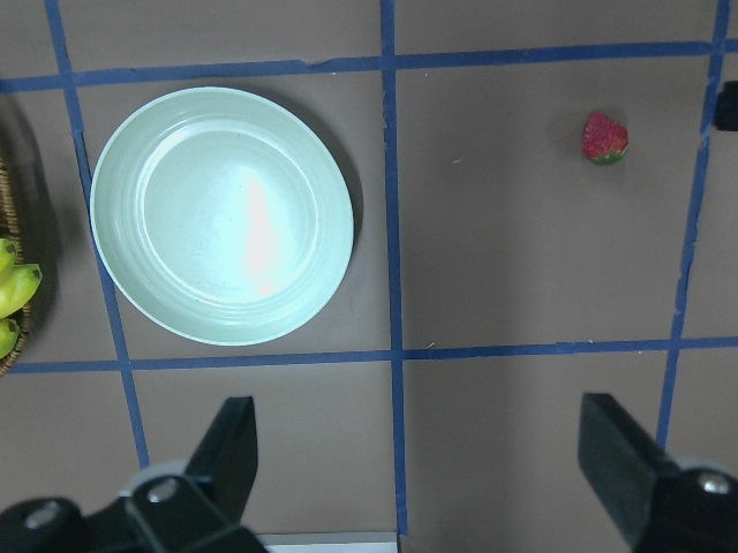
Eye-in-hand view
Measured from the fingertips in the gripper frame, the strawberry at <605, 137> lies fifteen centimetres right, nine centimetres up and twenty-five centimetres forward.
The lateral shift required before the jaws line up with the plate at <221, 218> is fourteen centimetres left.
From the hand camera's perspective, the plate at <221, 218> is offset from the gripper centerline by three centimetres up.
